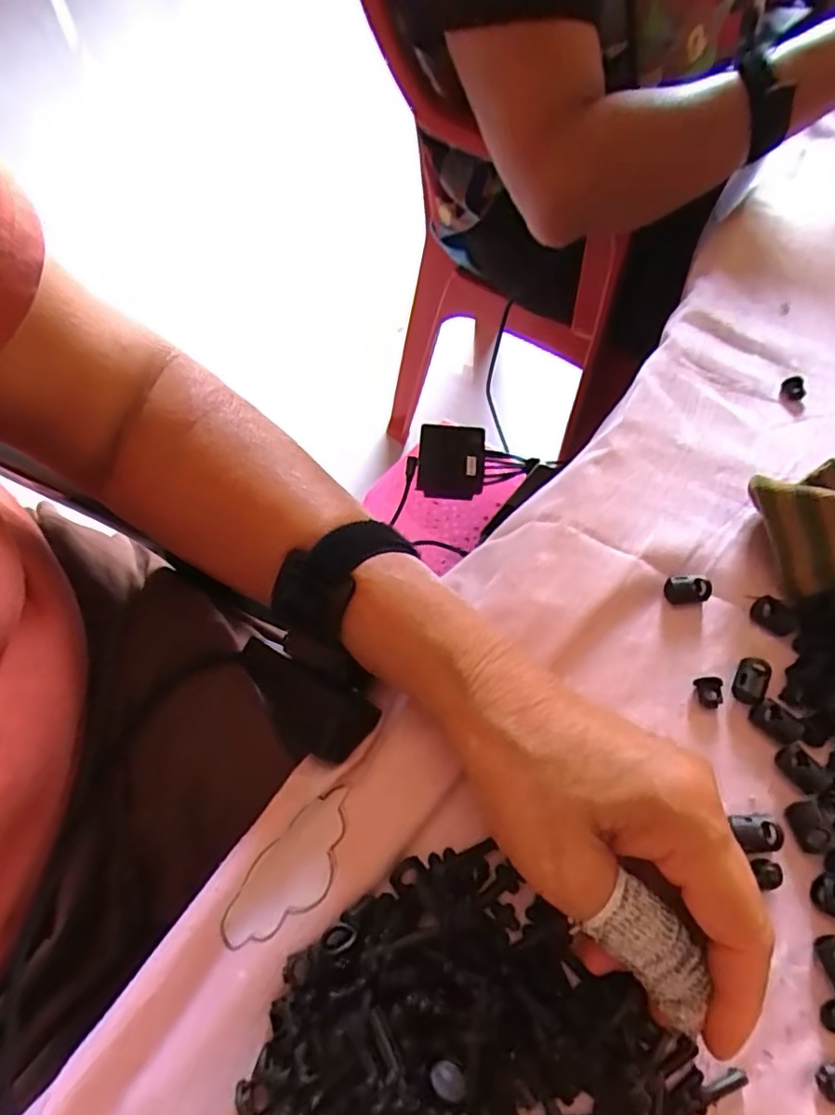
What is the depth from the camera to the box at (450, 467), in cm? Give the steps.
Edges: (450, 425), (450, 499)
Actual size across the line of sight ≈ 8.7 cm
Size in the image = 499 - 425 = 74 px
Focal length ≈ 600 px
Distance from the camera = focal length · actual size / size in the image = 600 · 8.7 / 74 = 70.5 cm
